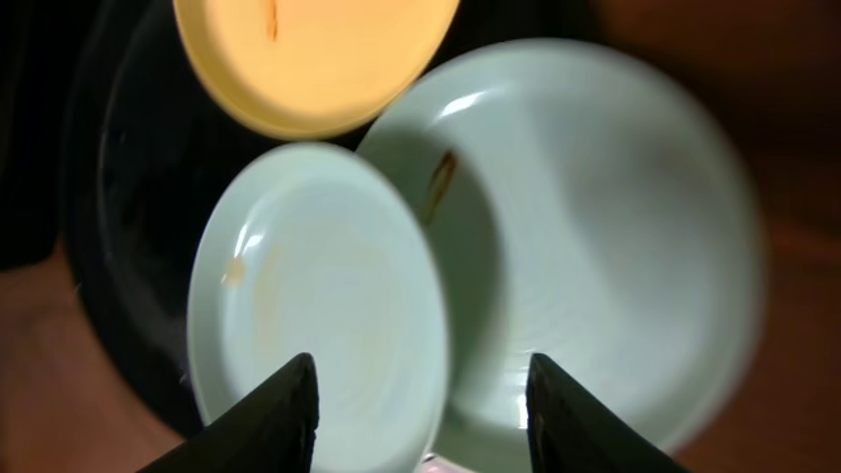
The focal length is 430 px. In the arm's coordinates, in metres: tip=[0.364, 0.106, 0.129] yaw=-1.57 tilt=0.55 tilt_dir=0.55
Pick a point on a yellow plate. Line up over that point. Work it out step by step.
Yellow plate: pixel (305, 63)
Going straight down, the gripper lands at: (488, 316)
Error right in the image ~ -0.104 m
Error up in the image ~ 0.136 m
Image right, in the arm's axes = (cos(yaw), sin(yaw)) = (cos(-1.57), sin(-1.57)) = (0.001, -1.000)
Image up, in the arm's axes = (-sin(yaw), cos(yaw)) = (1.000, 0.001)
Move = error right * image right + error up * image up = -0.104 * (0.001, -1.000) + 0.136 * (1.000, 0.001) = (0.136, 0.104) m
Goal = tip + move = (0.364, 0.106) + (0.136, 0.104) = (0.500, 0.210) m
Length of the move = sqrt(0.136**2 + 0.104**2) = 0.171 m
Lined up before the move (within 0.02 m)? 0.171 >= 0.02, so no
